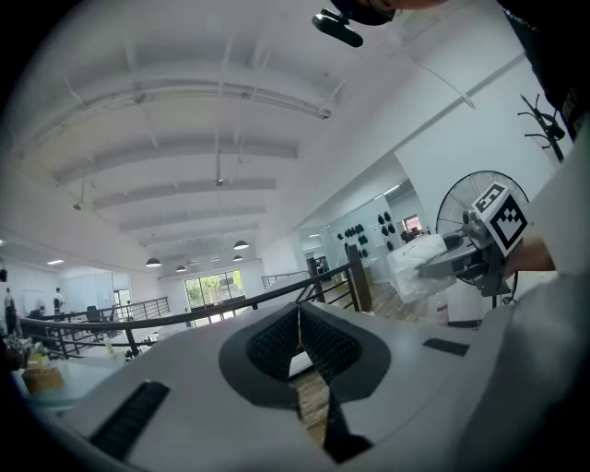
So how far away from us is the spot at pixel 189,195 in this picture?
326.0cm
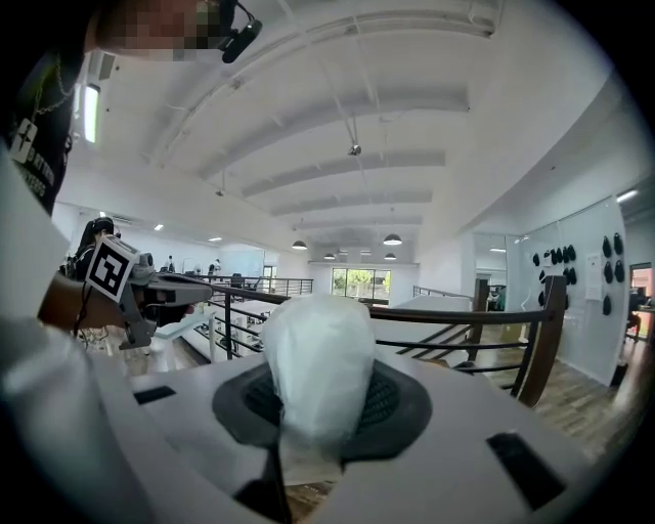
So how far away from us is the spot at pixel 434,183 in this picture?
330.5cm
